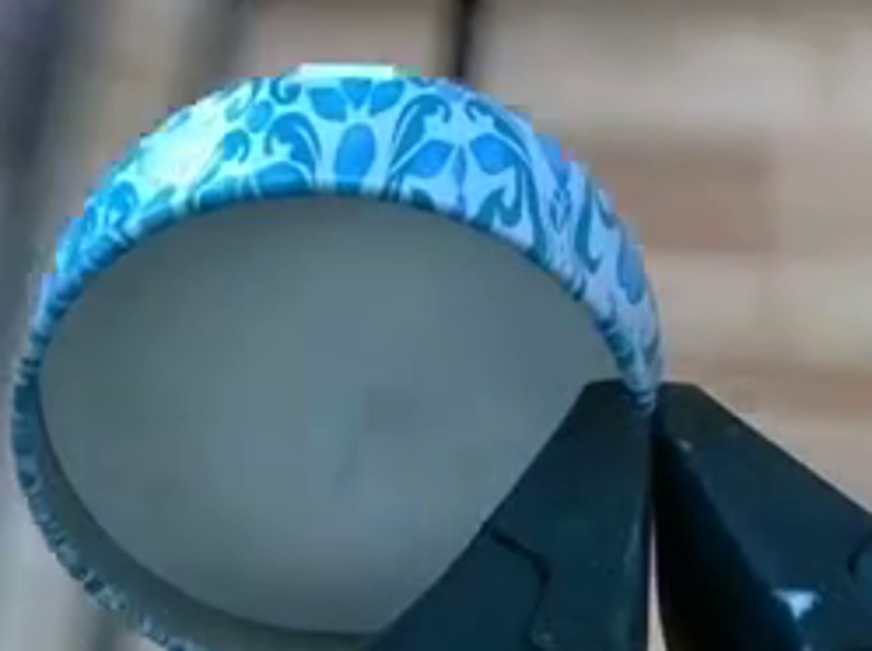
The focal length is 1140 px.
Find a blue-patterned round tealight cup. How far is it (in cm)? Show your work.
Pixel: (341, 302)
Endpoints: (60, 554), (551, 142)
Span in pixels = √((551 − 60)² + (554 − 142)²) = 641 px
Actual span ≈ 6.5 cm
Distance from the camera = focal length × actual span / span in pixels = 1140 × 6.5 / 641 = 11.6 cm
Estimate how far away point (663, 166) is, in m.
0.348
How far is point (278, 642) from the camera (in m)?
0.117
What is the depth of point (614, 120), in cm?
35.6
